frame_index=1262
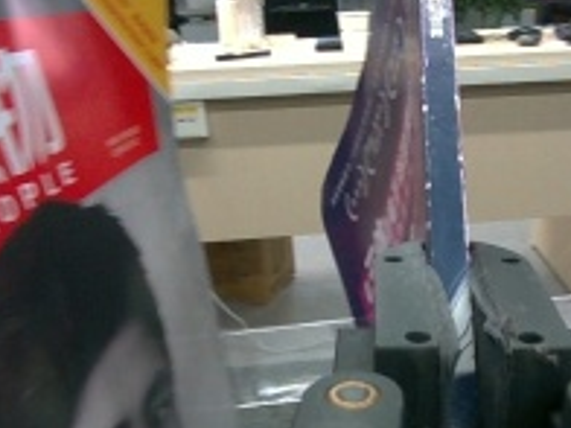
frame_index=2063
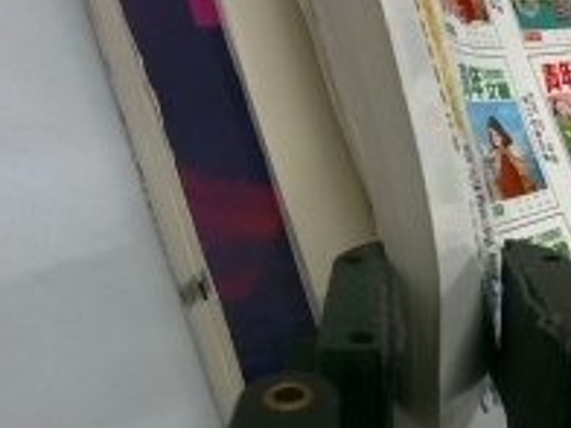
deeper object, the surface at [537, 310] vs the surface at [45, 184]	the surface at [45, 184]
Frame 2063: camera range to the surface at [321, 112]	11 centimetres
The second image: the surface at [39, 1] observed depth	13 centimetres
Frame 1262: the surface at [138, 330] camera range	21 centimetres
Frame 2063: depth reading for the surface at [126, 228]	12 centimetres
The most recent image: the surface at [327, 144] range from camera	11 centimetres
